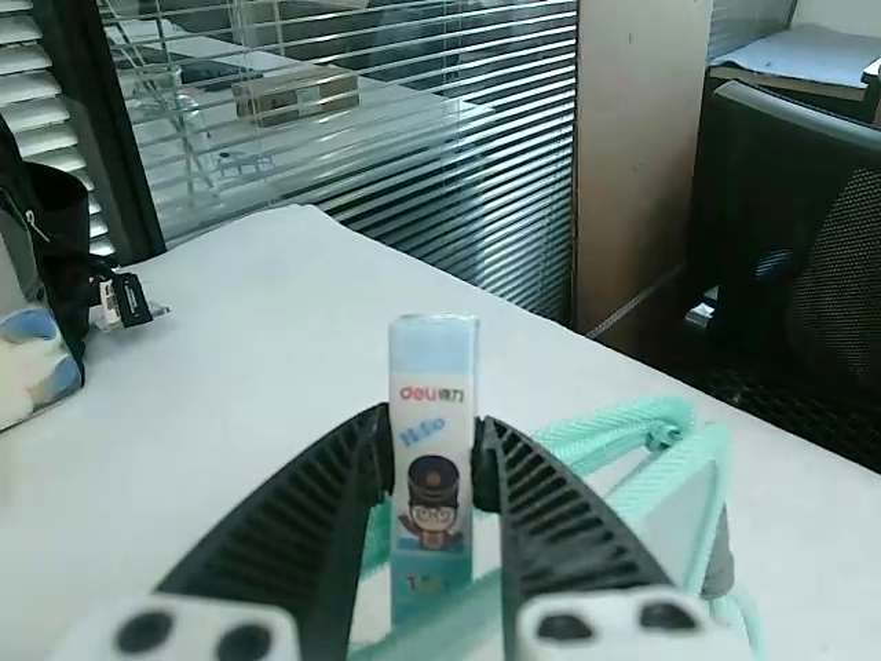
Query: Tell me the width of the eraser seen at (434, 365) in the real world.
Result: approx. 1.7 cm
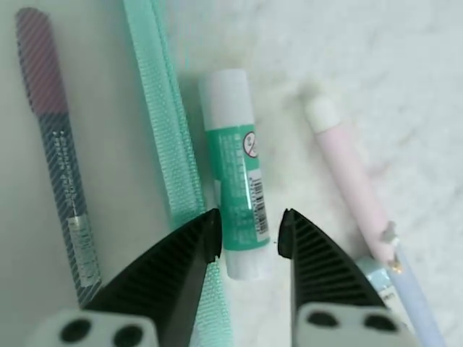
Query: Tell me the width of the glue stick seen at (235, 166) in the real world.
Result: approx. 2.1 cm
